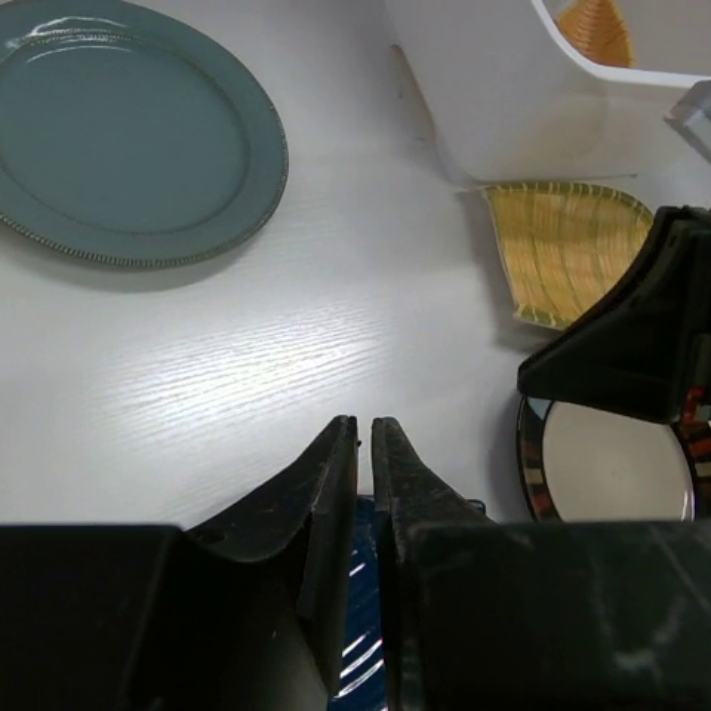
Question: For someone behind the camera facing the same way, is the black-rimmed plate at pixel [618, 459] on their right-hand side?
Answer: Yes

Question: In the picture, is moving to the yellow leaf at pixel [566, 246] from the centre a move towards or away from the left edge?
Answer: Away from

